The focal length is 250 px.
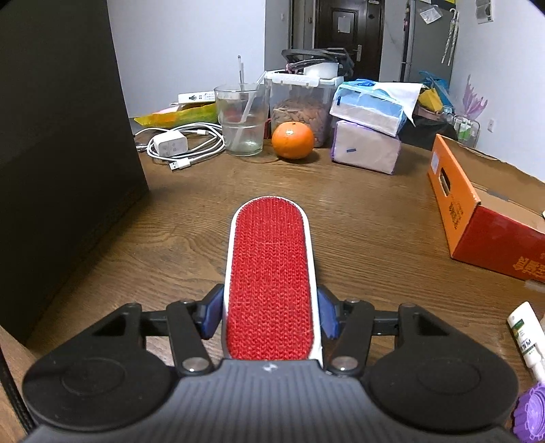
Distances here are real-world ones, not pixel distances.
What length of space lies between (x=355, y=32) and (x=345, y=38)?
22.8cm

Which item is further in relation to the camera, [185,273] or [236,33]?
[236,33]

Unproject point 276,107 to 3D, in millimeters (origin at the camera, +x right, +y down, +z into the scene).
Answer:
(9, -205, 403)

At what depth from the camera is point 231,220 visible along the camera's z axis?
0.27 metres

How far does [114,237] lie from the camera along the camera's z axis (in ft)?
0.80

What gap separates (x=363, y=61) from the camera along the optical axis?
3.50 meters

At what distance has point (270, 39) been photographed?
2.15m

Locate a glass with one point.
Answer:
(241,119)

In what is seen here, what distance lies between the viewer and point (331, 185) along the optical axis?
326 mm

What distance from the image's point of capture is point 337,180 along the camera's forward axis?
0.34 meters

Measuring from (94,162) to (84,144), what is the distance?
0.077 ft

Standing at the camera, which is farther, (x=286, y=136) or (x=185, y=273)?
(x=286, y=136)

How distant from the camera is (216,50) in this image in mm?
2197

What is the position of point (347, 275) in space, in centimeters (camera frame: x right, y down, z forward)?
(6.5, 4.2, 21.1)

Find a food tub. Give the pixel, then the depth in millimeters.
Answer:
(299, 102), 380 millimeters

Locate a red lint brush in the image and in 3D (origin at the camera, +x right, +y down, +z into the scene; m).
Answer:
(269, 272), at (-0.001, 0.025, 0.140)

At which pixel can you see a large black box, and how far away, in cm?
[61,153], 16.8 cm

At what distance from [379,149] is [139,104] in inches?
141.39

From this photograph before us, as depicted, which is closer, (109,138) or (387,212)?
(109,138)

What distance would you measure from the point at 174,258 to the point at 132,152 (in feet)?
0.48

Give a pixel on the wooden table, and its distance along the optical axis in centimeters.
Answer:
(357, 211), 28.4 centimeters

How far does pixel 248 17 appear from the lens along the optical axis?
74.71 inches
